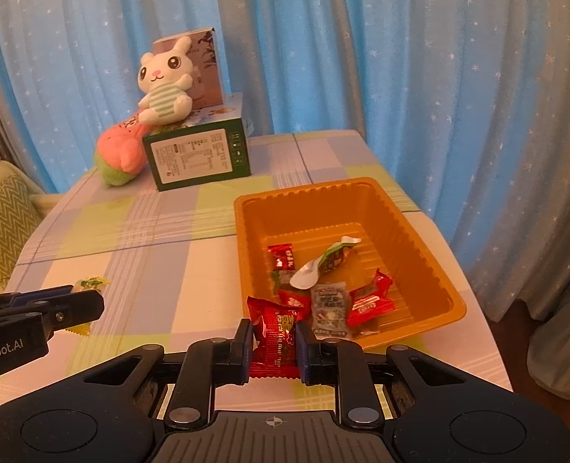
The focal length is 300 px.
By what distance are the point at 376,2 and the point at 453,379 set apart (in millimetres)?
844

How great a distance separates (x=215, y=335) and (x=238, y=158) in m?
0.367

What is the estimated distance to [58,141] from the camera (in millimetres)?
1057

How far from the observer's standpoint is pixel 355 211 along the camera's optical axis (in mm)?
469

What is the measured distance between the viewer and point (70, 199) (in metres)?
0.647

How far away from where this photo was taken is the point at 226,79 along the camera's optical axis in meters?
0.750

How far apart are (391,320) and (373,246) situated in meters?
0.130

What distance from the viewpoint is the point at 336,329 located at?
306mm

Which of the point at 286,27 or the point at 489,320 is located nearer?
the point at 286,27

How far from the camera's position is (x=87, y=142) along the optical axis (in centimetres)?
104.5

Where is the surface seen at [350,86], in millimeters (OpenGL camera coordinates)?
(170, 374, -712)

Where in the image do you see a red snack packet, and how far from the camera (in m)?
(277, 333), 0.135 m

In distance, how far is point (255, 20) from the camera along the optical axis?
64.2 cm

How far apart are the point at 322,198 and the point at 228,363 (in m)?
0.386

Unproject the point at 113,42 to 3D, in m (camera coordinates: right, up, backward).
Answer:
(-0.525, 0.609, -0.719)

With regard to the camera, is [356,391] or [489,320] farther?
[489,320]

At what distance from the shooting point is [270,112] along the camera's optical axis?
81.4cm

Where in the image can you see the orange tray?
[417, 233]

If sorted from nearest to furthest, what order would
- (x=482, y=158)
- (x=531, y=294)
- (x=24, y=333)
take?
(x=24, y=333) → (x=482, y=158) → (x=531, y=294)
